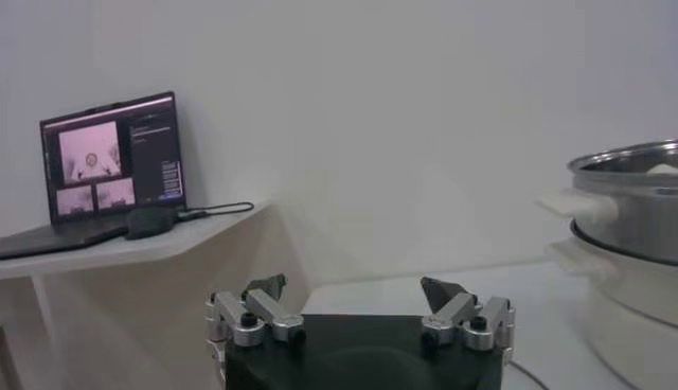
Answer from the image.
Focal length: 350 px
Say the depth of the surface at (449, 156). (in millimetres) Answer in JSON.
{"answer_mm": 678}

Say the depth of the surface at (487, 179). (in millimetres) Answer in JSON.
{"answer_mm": 671}

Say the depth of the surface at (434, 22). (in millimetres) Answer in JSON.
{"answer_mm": 649}

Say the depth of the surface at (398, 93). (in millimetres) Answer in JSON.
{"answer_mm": 678}

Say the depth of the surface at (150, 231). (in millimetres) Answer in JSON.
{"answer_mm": 512}

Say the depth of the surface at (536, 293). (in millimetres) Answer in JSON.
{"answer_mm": 559}

